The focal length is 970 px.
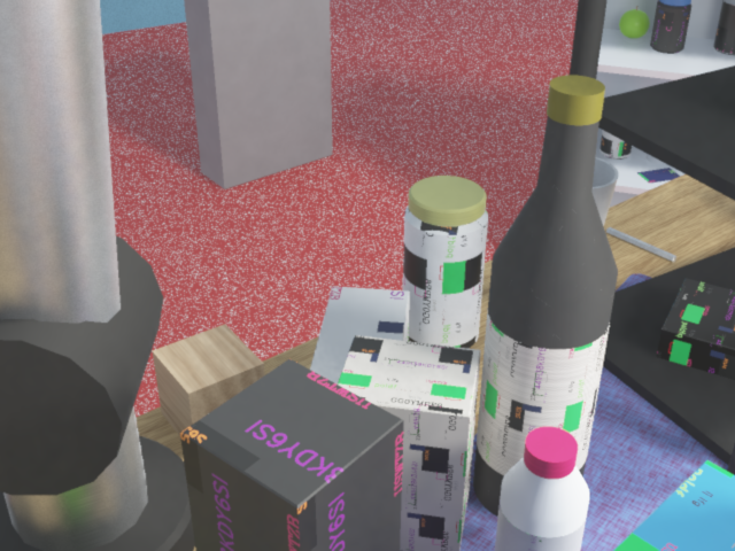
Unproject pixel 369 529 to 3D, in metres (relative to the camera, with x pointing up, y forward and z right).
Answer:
(-0.120, 0.457, 0.001)

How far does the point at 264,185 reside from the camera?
2682 mm

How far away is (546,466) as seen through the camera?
537 millimetres

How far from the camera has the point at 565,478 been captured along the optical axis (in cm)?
54.5

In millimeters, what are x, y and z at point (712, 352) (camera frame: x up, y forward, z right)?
(-62, 764, 277)

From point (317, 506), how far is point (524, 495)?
0.179 meters

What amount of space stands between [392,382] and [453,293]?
19.9 centimetres

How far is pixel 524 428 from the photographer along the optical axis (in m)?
0.608

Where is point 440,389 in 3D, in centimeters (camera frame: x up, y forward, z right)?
(-6.9, 58.2, 4.4)

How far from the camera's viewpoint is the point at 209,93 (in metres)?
2.532

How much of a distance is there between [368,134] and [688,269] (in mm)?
2125

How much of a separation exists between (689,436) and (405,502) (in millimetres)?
251

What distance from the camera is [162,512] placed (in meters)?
0.620

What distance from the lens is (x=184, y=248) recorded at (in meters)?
2.397

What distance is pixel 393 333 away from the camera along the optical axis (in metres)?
0.714

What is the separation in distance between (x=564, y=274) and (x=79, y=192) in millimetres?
266

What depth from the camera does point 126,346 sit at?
0.538 metres
